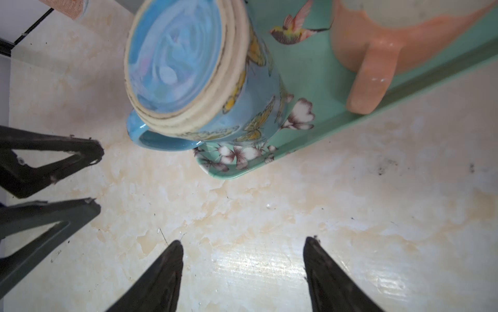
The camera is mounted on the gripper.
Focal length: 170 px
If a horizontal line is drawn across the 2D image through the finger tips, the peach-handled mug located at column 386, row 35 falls above it.
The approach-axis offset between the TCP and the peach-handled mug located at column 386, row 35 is 0.05 m.
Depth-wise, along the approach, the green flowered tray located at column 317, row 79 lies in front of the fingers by 0.12 m.
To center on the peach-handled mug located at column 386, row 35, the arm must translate right.
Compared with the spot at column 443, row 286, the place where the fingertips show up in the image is higher.
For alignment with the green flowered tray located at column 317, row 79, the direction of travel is right.
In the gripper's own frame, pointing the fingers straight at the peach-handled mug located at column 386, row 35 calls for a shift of 0.09 m to the right and 0.10 m up.
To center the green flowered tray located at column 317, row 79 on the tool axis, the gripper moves 0.08 m to the right and 0.07 m up.
